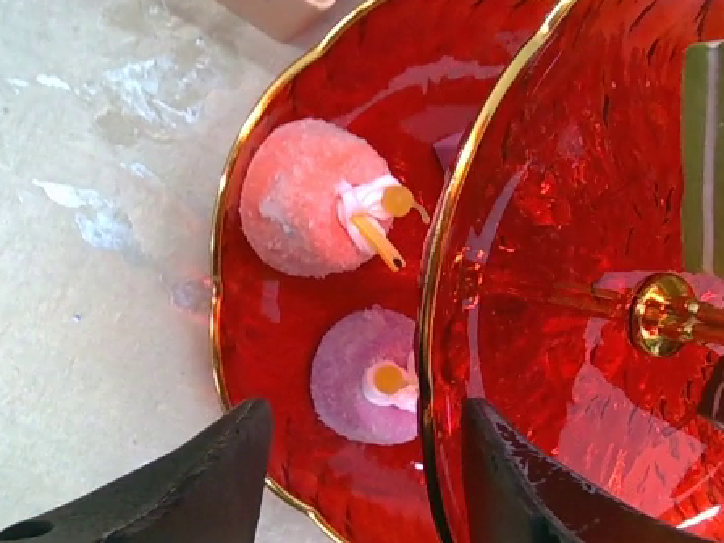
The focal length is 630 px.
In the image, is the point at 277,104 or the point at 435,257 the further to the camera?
the point at 277,104

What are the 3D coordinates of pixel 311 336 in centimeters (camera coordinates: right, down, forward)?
(-2.0, 2.6, 24.9)

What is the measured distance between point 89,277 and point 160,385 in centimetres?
4.6

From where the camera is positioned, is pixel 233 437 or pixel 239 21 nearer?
pixel 233 437

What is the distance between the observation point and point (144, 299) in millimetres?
230

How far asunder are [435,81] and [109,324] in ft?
0.502

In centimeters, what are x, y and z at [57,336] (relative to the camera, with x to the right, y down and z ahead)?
(-10.4, 2.3, 21.9)

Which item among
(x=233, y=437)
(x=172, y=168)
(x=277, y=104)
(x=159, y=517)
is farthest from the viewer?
(x=172, y=168)

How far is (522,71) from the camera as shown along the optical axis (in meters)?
0.122

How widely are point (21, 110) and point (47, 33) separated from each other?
27mm

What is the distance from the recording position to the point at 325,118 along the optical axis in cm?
22.6

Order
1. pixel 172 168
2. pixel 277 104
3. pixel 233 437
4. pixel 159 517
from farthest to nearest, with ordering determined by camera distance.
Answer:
1. pixel 172 168
2. pixel 277 104
3. pixel 233 437
4. pixel 159 517

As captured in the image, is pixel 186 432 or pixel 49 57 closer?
pixel 49 57

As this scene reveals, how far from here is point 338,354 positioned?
24.6 cm

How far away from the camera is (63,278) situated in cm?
21.9

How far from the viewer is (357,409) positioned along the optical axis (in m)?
0.234

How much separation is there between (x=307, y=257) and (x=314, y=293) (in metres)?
0.035

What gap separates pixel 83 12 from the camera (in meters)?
0.218

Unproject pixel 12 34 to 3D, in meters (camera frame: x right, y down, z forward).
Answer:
(-0.111, -0.075, 0.210)

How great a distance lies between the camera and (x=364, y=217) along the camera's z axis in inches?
8.38

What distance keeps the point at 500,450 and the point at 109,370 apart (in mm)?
167

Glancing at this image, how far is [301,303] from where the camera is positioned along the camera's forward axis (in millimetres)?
245

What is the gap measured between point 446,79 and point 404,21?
31mm
